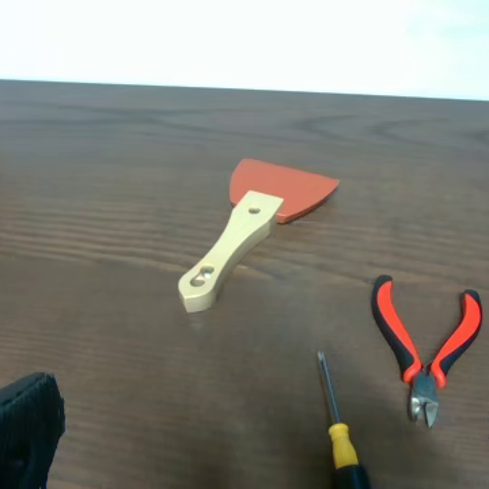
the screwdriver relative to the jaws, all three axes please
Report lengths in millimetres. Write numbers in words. right: thirty-six millimetres, down: one hundred seventeen millimetres and forward: seventy-one millimetres
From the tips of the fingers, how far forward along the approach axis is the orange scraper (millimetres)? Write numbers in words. two hundred ninety-seven millimetres
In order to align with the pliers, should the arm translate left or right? right
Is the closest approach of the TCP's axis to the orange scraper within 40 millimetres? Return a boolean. false
